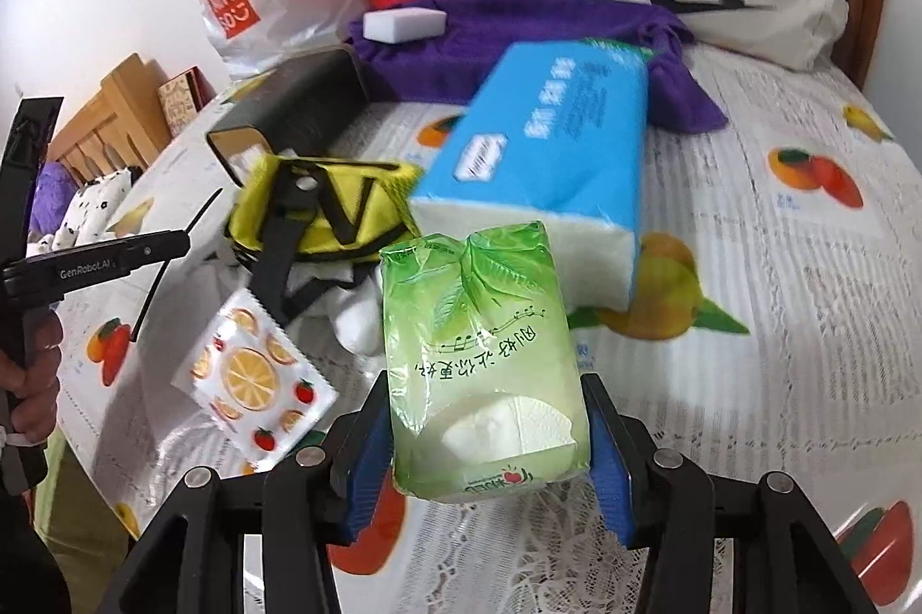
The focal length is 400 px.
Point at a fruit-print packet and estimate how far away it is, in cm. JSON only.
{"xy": [247, 375], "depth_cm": 14.5}
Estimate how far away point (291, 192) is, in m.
0.188
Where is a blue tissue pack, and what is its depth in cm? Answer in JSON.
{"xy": [547, 143], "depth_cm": 15.1}
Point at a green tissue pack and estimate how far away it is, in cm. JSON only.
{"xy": [486, 400], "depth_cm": 9.4}
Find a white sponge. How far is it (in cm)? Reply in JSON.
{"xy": [401, 24], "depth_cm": 34.2}
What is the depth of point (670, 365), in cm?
14.9
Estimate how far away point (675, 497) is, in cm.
6.0
